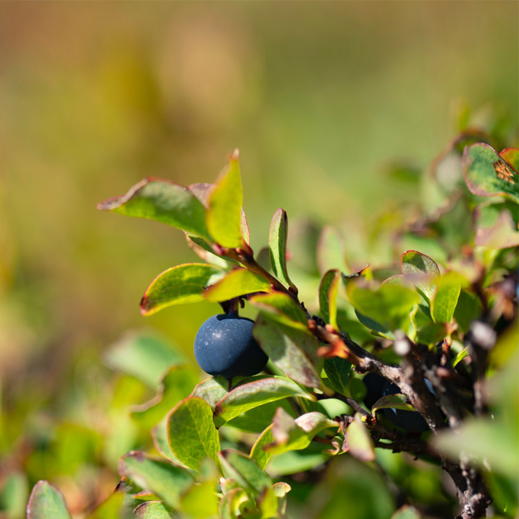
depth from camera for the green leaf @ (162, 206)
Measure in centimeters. 8.6 cm
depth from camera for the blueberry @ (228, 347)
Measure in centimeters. 9.6 cm
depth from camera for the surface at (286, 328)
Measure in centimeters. 8.7 cm
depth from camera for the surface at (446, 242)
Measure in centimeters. 12.3 cm
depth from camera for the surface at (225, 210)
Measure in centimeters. 8.5 cm
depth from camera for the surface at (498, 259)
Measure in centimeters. 11.2 cm
